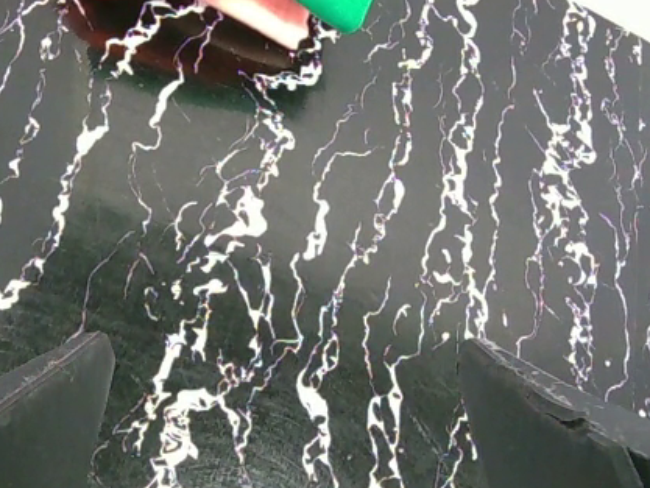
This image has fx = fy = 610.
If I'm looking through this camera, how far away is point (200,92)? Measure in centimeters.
about 47.1cm
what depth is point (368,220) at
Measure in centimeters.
about 48.2cm
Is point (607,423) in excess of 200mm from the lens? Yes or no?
no
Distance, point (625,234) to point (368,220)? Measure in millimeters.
about 267mm
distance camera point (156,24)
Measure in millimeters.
about 481mm
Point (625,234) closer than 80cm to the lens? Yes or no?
yes
